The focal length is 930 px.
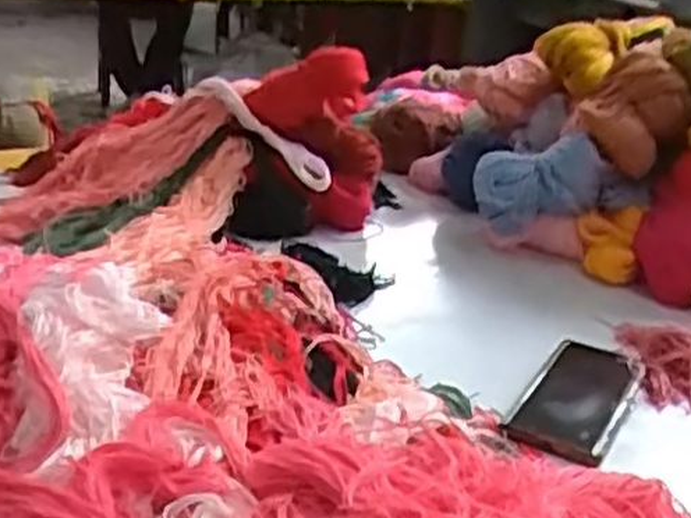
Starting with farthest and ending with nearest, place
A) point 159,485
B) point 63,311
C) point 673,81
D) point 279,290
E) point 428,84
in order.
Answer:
1. point 428,84
2. point 673,81
3. point 279,290
4. point 63,311
5. point 159,485

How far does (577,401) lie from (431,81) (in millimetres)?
762

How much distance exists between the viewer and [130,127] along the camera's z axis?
1071 millimetres

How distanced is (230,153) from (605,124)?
0.397 metres

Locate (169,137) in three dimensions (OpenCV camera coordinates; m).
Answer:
(-0.189, -0.131, 1.000)

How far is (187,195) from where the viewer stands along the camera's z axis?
3.229 ft

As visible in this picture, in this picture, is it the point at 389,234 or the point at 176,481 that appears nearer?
the point at 176,481

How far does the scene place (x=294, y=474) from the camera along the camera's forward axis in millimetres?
497

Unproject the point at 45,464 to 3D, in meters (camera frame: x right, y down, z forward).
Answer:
(-0.165, 0.113, 0.510)

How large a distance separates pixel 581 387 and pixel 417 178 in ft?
1.619

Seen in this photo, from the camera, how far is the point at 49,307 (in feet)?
2.015

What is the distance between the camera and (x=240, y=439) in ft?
1.820

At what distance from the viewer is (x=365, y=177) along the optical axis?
0.977 m

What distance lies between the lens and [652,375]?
0.749 m

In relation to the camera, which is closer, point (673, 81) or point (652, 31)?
point (673, 81)

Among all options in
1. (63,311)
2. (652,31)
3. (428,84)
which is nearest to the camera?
(63,311)

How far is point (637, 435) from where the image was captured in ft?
2.223

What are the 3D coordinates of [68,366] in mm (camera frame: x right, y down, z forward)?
(-170, 66, 572)

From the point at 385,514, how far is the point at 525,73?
76.4 centimetres

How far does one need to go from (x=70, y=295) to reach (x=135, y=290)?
82 mm

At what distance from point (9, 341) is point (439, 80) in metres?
0.905

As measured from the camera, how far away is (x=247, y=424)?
0.569m

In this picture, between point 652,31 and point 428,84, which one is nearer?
point 652,31
